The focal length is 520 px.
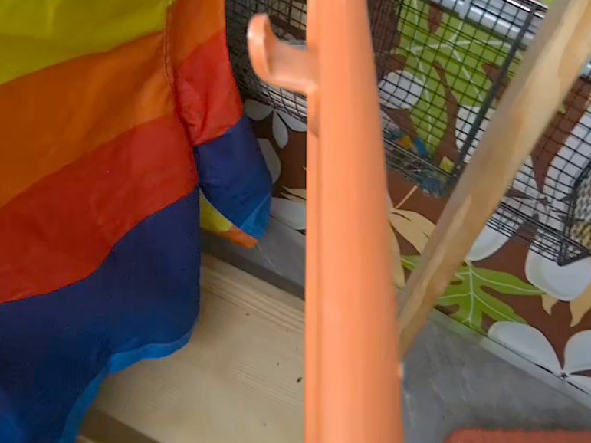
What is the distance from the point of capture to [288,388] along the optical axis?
589 millimetres

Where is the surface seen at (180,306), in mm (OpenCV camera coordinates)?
(-97, 70, 462)

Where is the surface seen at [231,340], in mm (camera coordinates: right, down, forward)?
(-72, 131, 617)

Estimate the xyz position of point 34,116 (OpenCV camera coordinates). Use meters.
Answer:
(-0.156, -0.059, 0.333)

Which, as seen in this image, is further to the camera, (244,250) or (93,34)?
(244,250)

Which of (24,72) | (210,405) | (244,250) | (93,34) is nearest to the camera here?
(24,72)

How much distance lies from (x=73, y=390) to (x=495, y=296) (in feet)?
1.65

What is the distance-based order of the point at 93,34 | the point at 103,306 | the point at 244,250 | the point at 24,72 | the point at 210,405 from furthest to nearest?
the point at 244,250 > the point at 210,405 > the point at 103,306 > the point at 93,34 > the point at 24,72

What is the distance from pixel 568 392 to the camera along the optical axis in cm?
66.2

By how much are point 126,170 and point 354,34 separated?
1.142 feet

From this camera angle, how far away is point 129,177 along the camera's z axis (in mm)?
407

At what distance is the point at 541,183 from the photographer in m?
0.53

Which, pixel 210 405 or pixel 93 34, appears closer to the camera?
pixel 93 34

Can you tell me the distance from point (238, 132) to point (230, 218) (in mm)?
93

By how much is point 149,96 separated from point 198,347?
0.30m

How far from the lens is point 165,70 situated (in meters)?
0.40

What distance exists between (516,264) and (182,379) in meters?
0.41

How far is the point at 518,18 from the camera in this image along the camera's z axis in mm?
422

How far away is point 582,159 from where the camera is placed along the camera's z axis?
489 mm

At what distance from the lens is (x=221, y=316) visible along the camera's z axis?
63.5 cm

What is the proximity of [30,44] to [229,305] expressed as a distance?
0.40 metres

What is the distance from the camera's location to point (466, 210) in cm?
27.7

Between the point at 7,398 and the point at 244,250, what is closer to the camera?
the point at 7,398
